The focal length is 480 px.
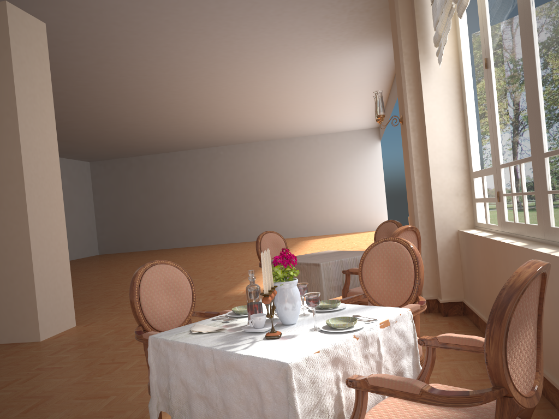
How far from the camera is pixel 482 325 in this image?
3862 mm

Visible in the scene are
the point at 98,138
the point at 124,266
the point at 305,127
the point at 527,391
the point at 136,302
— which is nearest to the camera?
the point at 527,391

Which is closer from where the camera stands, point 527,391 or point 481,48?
point 527,391

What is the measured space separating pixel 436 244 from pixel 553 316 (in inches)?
85.4

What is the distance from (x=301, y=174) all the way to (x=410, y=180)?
47.8 feet

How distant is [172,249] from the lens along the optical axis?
19450mm

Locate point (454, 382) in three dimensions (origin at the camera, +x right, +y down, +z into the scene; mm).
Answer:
(1057, 1012, 2924)

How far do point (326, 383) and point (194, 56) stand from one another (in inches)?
313

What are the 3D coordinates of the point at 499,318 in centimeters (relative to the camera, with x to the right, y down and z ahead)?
(56, 27, 124)

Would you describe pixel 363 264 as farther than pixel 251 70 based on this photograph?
No

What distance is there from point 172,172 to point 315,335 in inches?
754

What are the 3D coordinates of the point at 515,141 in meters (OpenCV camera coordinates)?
(1.54, -0.48, 3.16)

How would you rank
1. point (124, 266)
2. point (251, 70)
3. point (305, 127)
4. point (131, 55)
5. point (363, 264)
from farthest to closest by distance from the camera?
point (305, 127)
point (124, 266)
point (251, 70)
point (131, 55)
point (363, 264)

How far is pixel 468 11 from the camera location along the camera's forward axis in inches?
157

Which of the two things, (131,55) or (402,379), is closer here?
(402,379)

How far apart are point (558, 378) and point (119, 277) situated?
9.76 metres

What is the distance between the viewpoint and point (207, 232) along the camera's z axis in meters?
20.0

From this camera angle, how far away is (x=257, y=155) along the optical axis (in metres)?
19.6

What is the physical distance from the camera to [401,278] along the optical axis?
2.58 metres

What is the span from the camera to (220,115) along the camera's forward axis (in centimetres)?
1376

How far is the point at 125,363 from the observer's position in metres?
4.02

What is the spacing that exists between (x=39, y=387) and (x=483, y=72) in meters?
4.10

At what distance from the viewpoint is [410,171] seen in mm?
4744
